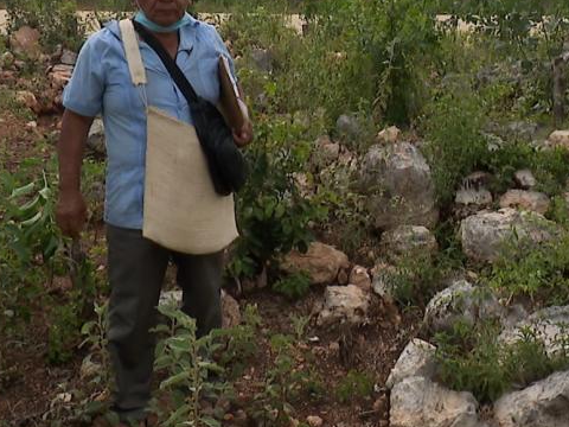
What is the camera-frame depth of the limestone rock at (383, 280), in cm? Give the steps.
Edges: (384, 263), (384, 300)
Real span across the view ≈ 15.2 cm
Span in the image = 300 - 263 = 37 px
Focal length ≈ 900 px
Distance from the camera = focal length × real span / span in the image = 900 × 15.2 / 37 = 369.7 cm
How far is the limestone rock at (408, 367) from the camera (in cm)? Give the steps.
Edges: (419, 338), (388, 390)
Real span across the view ≈ 20.1 cm
Span in the image = √((419 - 388)² + (390 - 338)²) = 61 px
Distance from the camera = focal length × real span / span in the image = 900 × 20.1 / 61 = 296.6 cm
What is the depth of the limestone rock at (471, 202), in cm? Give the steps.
Edges: (454, 202), (493, 202)
Real span across the view ≈ 18.8 cm
Span in the image = 493 - 454 = 39 px
Distance from the camera = focal length × real span / span in the image = 900 × 18.8 / 39 = 433.8 cm
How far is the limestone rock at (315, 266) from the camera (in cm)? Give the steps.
Edges: (279, 263), (350, 263)
Real span across the view ≈ 29.6 cm
Span in the image = 350 - 279 = 71 px
Distance from the camera = focal length × real span / span in the image = 900 × 29.6 / 71 = 375.2 cm
